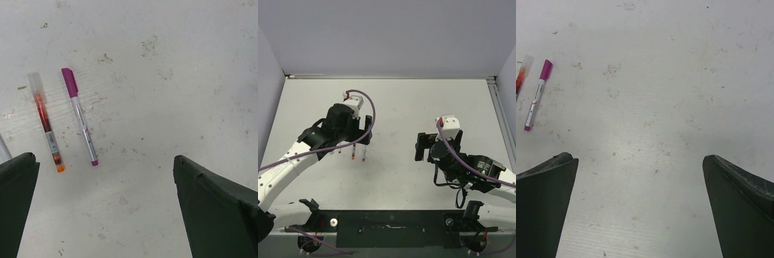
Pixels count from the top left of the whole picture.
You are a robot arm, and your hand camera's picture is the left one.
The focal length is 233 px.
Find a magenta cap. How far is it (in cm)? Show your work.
Pixel: (70, 83)
Endpoints: (65, 67), (75, 96)
Size in pixels = sqrt((75 - 65)**2 + (96 - 67)**2) = 31 px
Physical size ~ 4.1 cm
Depth = focal length * physical size / size in pixels = 233 * 4.1 / 31 = 30.8 cm
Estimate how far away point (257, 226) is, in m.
0.062
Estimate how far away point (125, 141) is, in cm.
34.1
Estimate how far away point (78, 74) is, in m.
0.330
